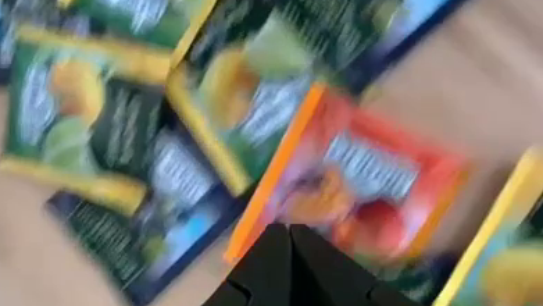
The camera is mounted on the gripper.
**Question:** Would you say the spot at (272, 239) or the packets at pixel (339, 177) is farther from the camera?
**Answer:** packets at pixel (339, 177)

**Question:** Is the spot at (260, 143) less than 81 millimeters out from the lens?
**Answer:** No

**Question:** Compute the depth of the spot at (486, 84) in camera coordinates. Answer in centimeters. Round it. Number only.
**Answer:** 16

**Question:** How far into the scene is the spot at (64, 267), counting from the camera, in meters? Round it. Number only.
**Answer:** 0.20

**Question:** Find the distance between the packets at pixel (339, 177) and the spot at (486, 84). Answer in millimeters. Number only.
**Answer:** 62

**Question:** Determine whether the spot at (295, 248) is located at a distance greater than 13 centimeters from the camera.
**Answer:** No

